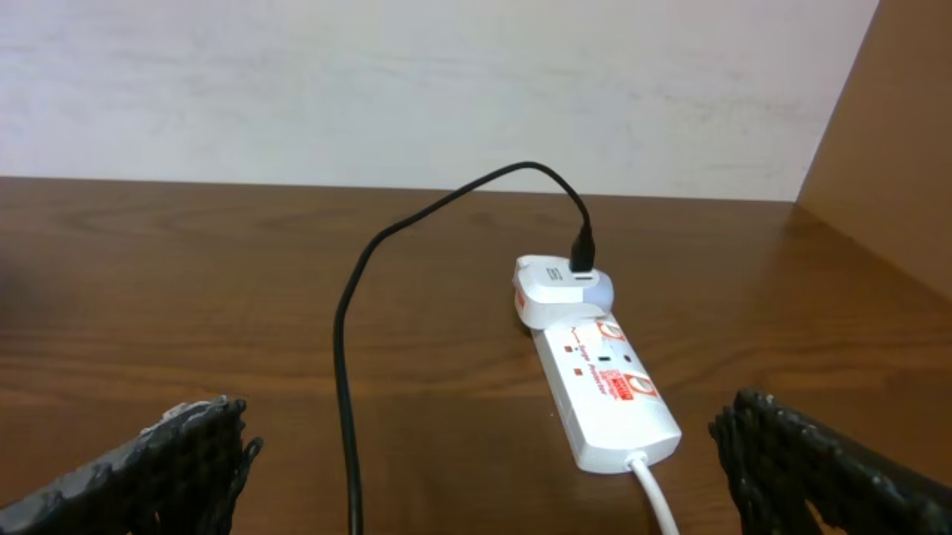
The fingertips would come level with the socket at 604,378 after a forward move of 6.9in.
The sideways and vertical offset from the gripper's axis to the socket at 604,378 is 3.3in right and 4.7in down.
